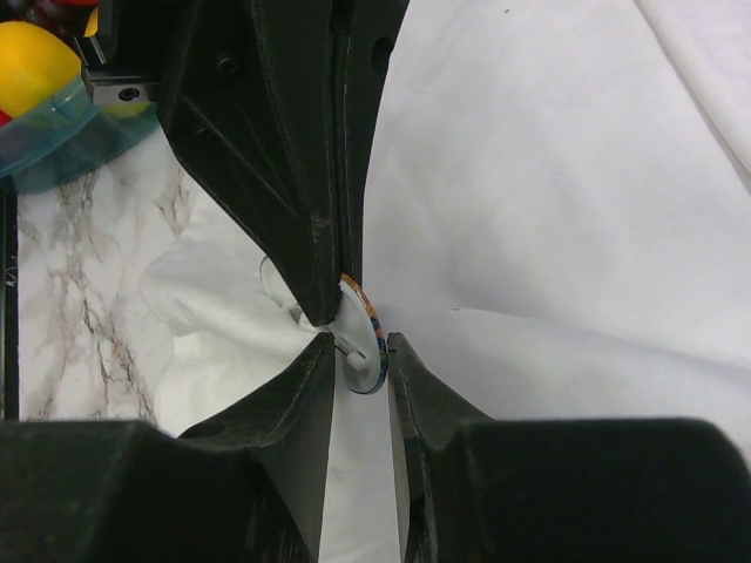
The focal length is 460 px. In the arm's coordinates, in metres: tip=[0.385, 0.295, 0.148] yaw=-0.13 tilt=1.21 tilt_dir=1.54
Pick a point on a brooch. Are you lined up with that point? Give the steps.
Brooch: pixel (362, 319)
Where the gripper would land if lowered straight down: (359, 344)
Gap right in the picture ≈ 0.003 m
Gap up in the picture ≈ 0.005 m
Picture right, in the arm's axes = (cos(yaw), sin(yaw)) = (cos(-0.13), sin(-0.13)) = (0.992, -0.130)
Picture up, in the arm's axes = (-sin(yaw), cos(yaw)) = (0.130, 0.992)
Move = gap right × picture right + gap up × picture up = 0.003 × (0.992, -0.130) + 0.005 × (0.130, 0.992) = (0.004, 0.005) m
Target = tip + move = (0.385, 0.295) + (0.004, 0.005) = (0.389, 0.300) m
Length of the move = √(0.004² + 0.005²) = 0.006 m
Lined up (within 0.02 m)? 0.006 < 0.02, so yes
